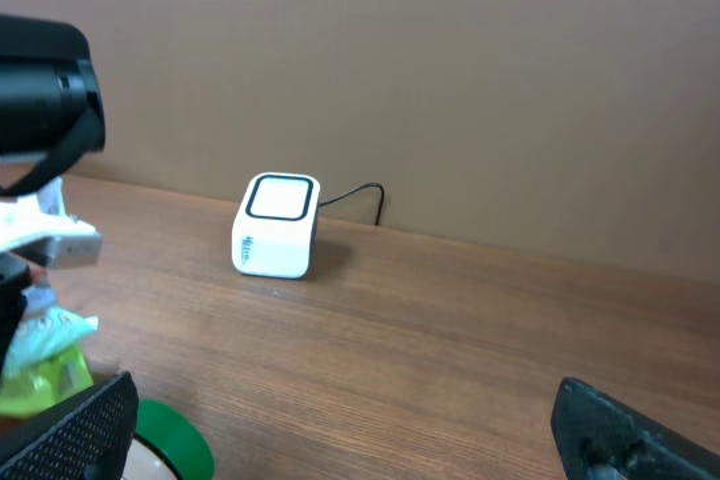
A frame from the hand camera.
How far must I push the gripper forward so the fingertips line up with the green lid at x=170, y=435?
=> Still 9.2 cm.
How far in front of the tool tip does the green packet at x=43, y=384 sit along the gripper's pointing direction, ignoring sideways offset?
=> About 14.7 cm.
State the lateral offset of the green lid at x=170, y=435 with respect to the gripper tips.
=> Best guess: 9.4 cm to the left.
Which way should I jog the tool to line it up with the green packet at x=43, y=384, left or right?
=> For the green packet at x=43, y=384, it's left.
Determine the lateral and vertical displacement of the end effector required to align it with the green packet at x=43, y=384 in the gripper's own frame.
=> Shift 20.3 cm to the left and 13.7 cm down.
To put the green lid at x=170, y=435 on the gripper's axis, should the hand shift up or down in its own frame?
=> In the gripper frame, the vertical direction toward the green lid at x=170, y=435 is down.
